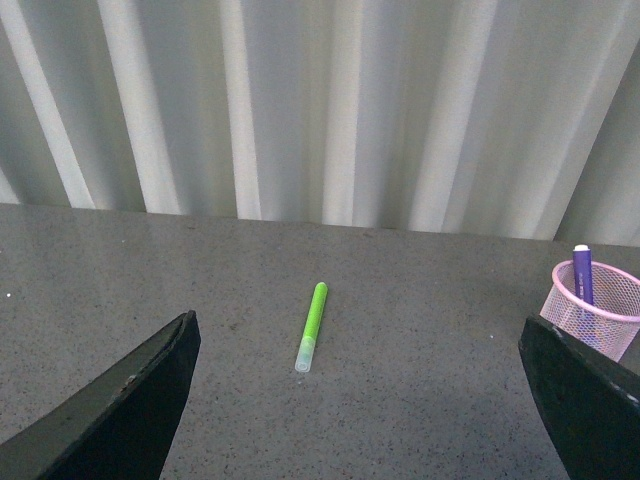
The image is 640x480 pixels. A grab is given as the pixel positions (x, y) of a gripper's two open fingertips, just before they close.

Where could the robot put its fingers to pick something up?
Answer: [[298, 322], [328, 326]]

